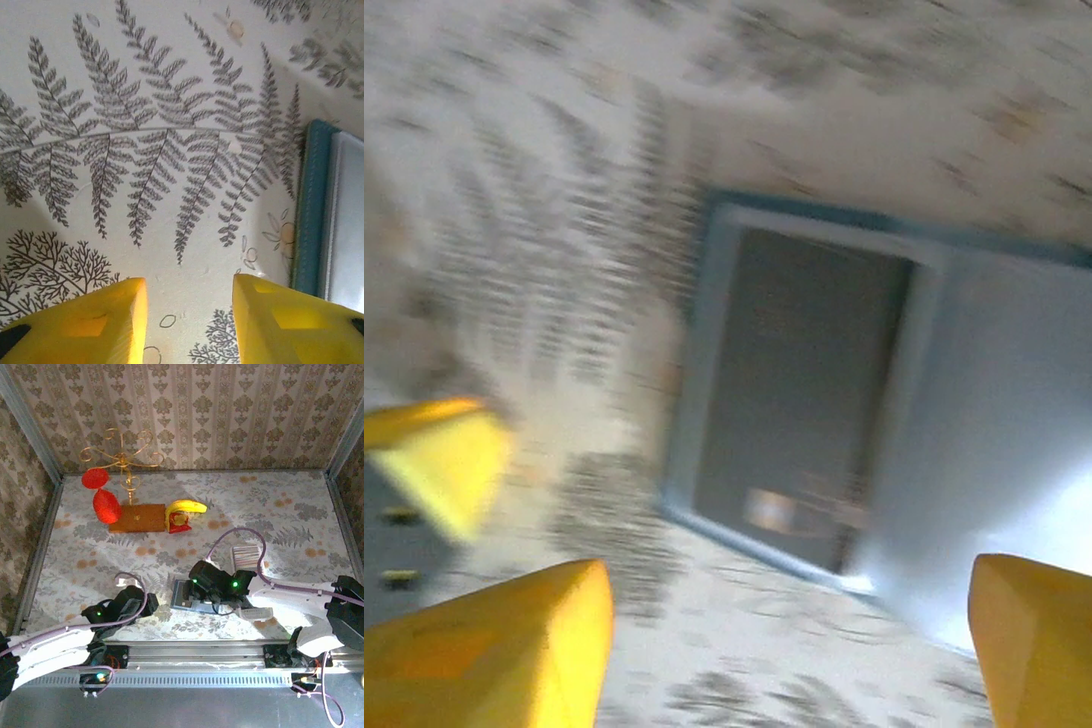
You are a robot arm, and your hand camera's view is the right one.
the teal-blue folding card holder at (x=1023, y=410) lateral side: right
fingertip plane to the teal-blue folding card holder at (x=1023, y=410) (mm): 49
